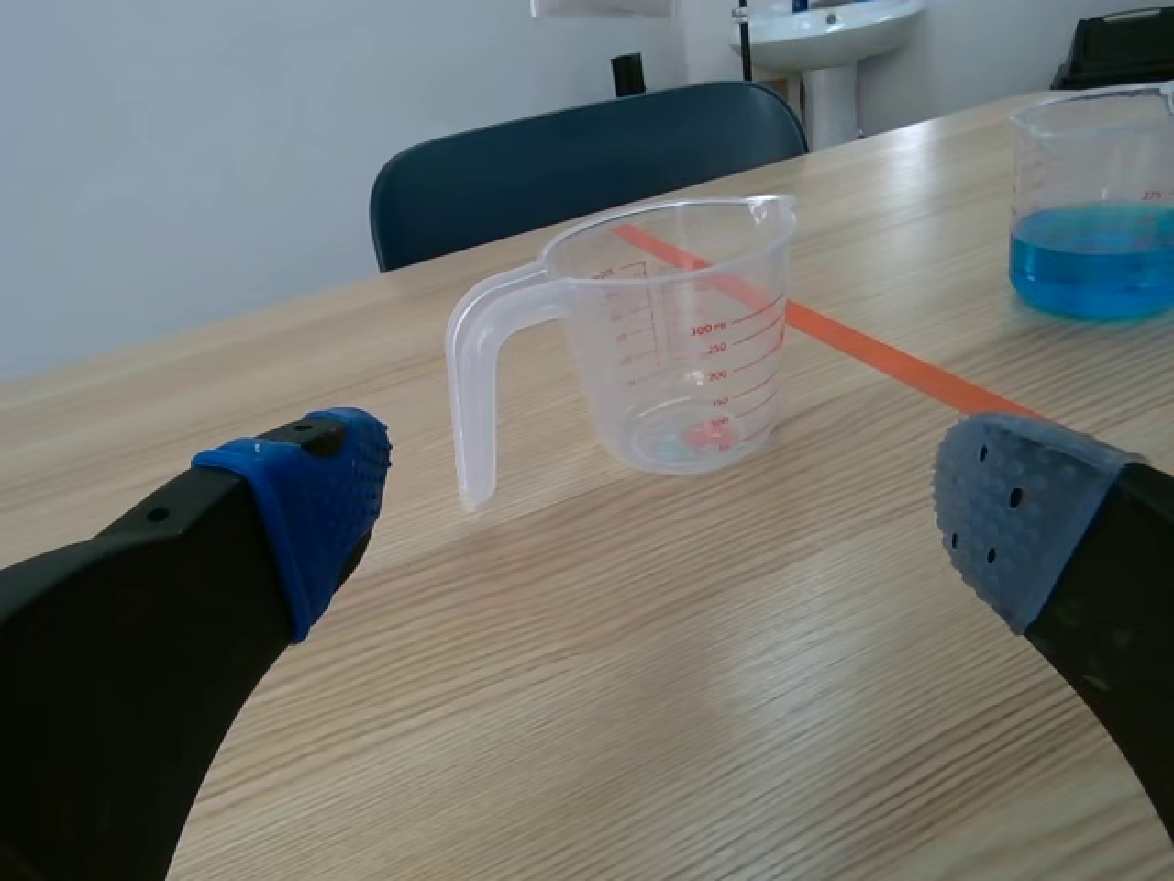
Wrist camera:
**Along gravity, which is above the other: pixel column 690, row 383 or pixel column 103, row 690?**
Pixel column 103, row 690 is higher.

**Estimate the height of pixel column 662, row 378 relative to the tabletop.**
Its height is 5.0 cm.

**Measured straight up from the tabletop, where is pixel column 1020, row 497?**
It's 10.5 cm up.

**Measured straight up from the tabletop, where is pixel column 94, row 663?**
It's 12.5 cm up.

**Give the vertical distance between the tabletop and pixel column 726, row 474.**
Its height is 0.0 cm.

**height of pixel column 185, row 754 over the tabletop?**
It's 10.7 cm up.

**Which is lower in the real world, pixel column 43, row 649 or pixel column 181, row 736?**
It's pixel column 181, row 736.

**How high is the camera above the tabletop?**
It's 16.7 cm up.

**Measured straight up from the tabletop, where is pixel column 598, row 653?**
It's 0.0 cm up.

